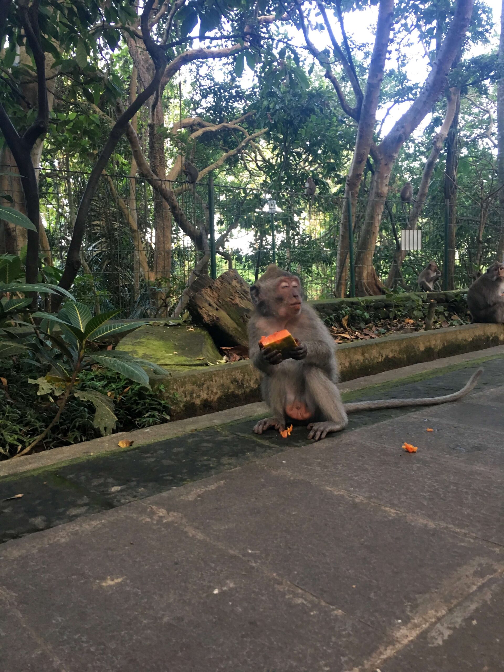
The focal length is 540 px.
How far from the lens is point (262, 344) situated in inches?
140

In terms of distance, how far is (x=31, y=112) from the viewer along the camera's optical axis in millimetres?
5102

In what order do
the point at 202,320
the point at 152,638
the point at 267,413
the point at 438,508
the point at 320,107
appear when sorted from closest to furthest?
the point at 152,638
the point at 438,508
the point at 267,413
the point at 202,320
the point at 320,107

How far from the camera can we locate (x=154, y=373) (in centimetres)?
433

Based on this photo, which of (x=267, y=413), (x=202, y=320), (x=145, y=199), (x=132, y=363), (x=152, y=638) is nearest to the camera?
(x=152, y=638)

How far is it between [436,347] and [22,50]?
7006 mm

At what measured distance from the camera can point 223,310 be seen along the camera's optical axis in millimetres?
6168

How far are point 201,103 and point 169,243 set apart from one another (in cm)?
1145

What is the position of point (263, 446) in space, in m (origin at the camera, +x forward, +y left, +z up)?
(3.59, -0.08, -0.73)

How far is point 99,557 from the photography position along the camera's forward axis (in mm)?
2156

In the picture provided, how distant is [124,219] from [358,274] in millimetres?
3965

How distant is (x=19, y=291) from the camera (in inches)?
156

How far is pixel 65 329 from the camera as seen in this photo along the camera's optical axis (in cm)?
383

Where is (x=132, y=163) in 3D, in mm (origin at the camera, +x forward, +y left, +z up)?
(14648, 3236, 4667)

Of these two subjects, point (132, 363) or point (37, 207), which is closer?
point (132, 363)

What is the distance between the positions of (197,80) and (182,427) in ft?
52.5

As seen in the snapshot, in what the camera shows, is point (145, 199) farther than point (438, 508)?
Yes

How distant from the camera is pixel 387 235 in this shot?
1172cm

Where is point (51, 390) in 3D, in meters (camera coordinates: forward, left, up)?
(3.55, 1.31, -0.36)

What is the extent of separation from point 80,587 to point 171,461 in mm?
1359

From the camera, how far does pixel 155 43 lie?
505 centimetres

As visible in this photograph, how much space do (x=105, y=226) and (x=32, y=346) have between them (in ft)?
17.4
